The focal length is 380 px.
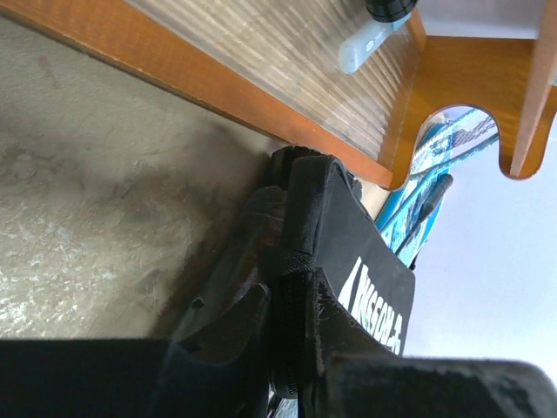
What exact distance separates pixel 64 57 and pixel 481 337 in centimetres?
90.6

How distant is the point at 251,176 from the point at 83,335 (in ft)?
0.43

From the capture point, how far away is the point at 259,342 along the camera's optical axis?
7.7 cm

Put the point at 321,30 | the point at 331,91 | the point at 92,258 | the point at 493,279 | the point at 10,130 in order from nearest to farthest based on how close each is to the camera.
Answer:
the point at 10,130, the point at 92,258, the point at 321,30, the point at 331,91, the point at 493,279

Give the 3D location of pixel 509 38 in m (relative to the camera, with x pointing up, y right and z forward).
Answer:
(0.187, 0.253, 0.385)

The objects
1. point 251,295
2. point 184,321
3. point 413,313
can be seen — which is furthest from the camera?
point 413,313

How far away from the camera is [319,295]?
11.0 centimetres

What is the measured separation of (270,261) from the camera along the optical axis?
0.427ft

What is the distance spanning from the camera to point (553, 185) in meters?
0.74

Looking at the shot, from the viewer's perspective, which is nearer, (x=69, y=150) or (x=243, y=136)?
(x=69, y=150)

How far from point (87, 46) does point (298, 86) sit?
0.17 metres

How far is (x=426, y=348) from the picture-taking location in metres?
0.85

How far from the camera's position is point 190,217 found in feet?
0.71

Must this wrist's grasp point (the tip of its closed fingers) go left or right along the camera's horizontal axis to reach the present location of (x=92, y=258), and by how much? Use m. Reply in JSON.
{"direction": "left", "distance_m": 0.089}

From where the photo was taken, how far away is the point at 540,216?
751 millimetres

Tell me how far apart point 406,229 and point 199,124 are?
1.598ft

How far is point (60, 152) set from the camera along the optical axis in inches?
5.97

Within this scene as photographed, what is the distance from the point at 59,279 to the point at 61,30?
0.10 meters

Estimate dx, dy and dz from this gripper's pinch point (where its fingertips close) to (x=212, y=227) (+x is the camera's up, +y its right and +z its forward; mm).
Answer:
(15, -47, 85)

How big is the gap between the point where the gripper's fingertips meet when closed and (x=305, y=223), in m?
0.03

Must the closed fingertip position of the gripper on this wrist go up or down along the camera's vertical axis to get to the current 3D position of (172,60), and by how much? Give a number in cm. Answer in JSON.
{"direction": "up", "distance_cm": 8.6}

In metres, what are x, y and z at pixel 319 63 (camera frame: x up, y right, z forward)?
(0.112, 0.032, 0.286)

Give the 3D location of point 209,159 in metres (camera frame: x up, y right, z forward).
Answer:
(0.028, -0.038, 0.217)

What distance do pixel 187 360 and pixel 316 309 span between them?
6.5 centimetres

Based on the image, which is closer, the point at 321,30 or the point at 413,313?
the point at 321,30

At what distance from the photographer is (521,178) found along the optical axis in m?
0.37
